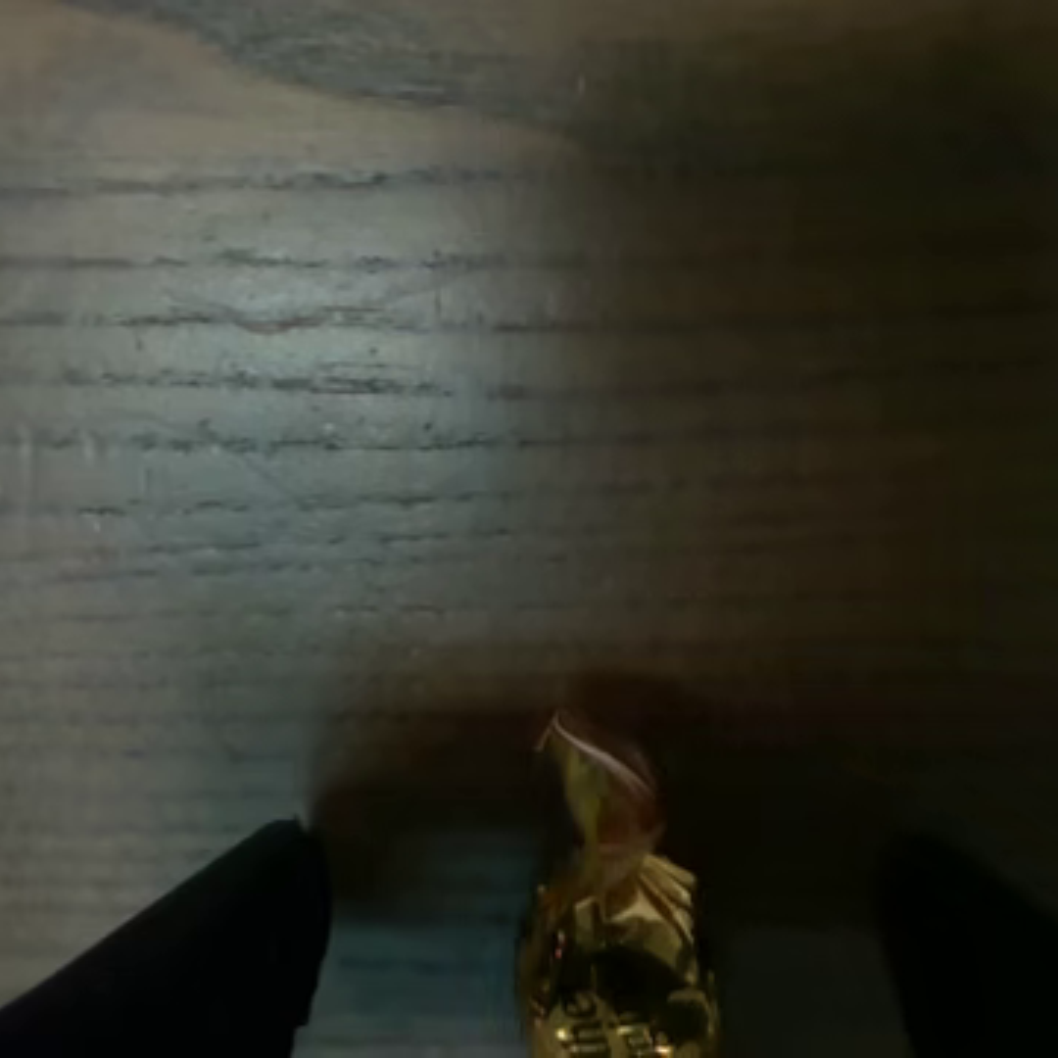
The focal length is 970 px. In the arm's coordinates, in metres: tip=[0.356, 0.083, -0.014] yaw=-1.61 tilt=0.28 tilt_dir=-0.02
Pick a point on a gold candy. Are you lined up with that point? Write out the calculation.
Gold candy: pixel (615, 956)
Spot straight below the gripper: (617, 833)
Gap right in the picture ≈ 0.000 m
Gap up in the picture ≈ -0.002 m
Picture right, in the arm's axes = (cos(yaw), sin(yaw)) = (cos(-1.61), sin(-1.61)) = (-0.039, -0.999)
Picture up, in the arm's axes = (-sin(yaw), cos(yaw)) = (0.999, -0.039)
Move = gap right × picture right + gap up × picture up = 0.000 × (-0.039, -0.999) + (-0.002) × (0.999, -0.039) = (-0.002, 0.000) m
New position = tip + move = (0.356, 0.083) + (-0.002, 0.000) = (0.354, 0.083) m
Distance to move = √((-0.002)² + 0.000²) = 0.002 m
Lined up (within 0.02 m)? 0.002 < 0.02, so yes
